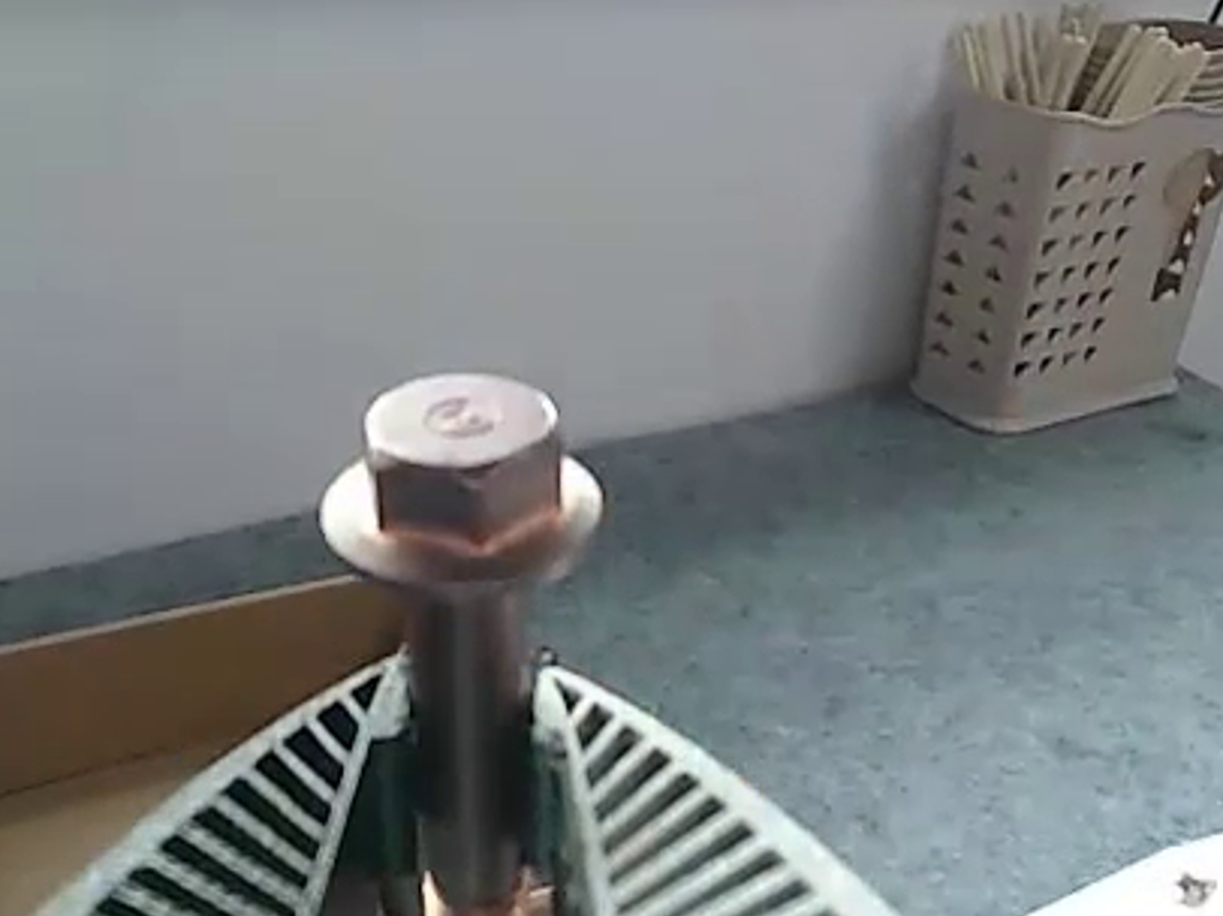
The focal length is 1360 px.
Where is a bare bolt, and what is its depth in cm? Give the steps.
Pixel: (462, 447)
Endpoints: (365, 462), (561, 462)
Size in the image = 561 - 365 = 196 px
Actual size ~ 1.5 cm
Distance = focal length * actual size / size in the image = 1360 * 1.5 / 196 = 10.4 cm
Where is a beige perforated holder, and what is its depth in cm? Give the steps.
Pixel: (1076, 221)
Endpoints: (1057, 420), (1100, 122)
Size in the image = sqrt((1100 - 1057)**2 + (420 - 122)**2) = 301 px
Actual size ~ 15.2 cm
Distance = focal length * actual size / size in the image = 1360 * 15.2 / 301 = 68.7 cm
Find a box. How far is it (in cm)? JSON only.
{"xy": [67, 733], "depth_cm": 41.0}
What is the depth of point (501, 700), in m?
0.111
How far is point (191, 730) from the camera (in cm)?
42.9
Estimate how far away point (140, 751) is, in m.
0.425
